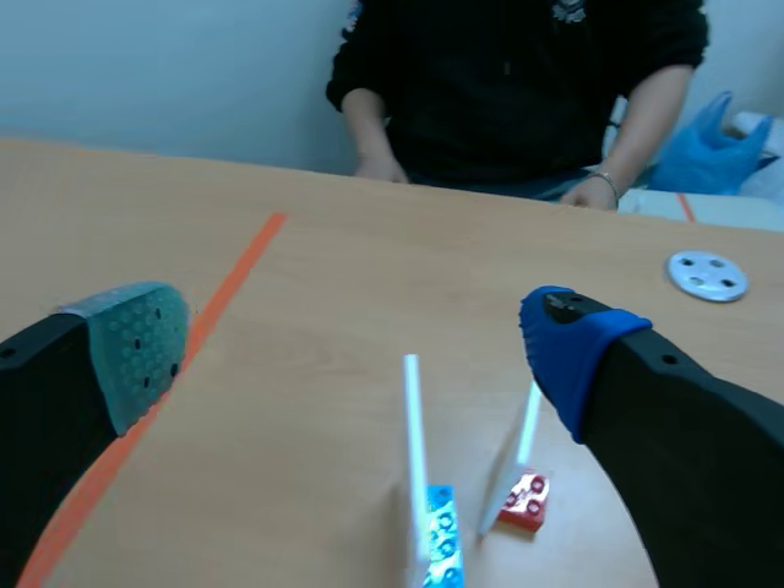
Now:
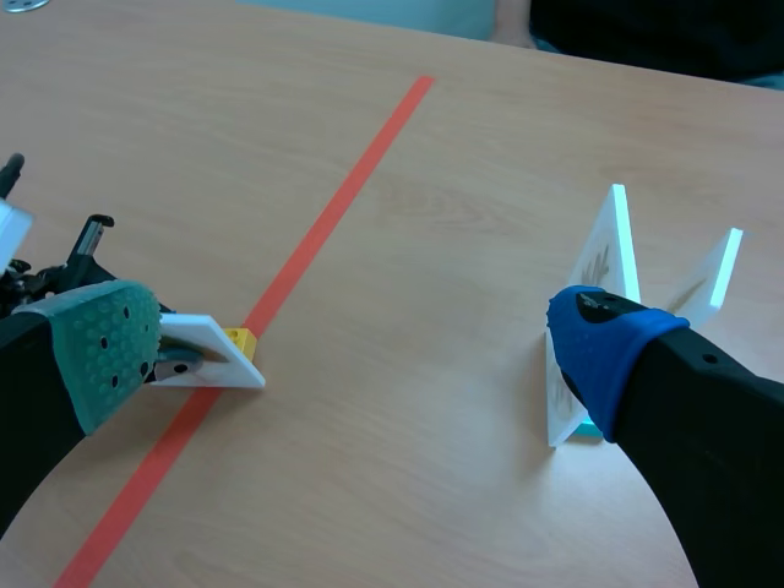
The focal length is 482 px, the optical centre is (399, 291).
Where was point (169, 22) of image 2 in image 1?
[11, 168]
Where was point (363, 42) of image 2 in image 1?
[217, 182]
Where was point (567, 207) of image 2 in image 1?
[416, 338]
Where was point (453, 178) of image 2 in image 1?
[304, 317]
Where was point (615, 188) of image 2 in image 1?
[408, 358]
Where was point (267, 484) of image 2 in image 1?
out of view
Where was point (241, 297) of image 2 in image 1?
hidden
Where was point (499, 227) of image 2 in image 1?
[349, 366]
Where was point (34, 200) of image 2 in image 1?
out of view
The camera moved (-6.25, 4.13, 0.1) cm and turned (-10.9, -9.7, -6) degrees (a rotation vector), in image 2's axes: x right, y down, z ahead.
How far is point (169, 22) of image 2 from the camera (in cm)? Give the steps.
Match in image 1: (11, 168)
Lens distortion: too large to triangulate
Depth ≈ 67.5 cm
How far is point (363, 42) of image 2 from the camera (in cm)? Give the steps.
Match in image 1: (217, 182)
Lens distortion: small
Corrected for the turn = (217, 182) rotated by (10.9, 9.7, 6) degrees = (314, 73)
Shift in x = 314 - 363 = -49 px
Pixels from centre = 314 - 399 = -85 px
Depth = (focal length * move right - pixels from centre * move ahead) / shift = (482 * (-6.25) - (-85) * 0.1) / (-49) = (-3012.5 - (-8.5)) / (-49) = -3004 / (-49) = 61.3 cm
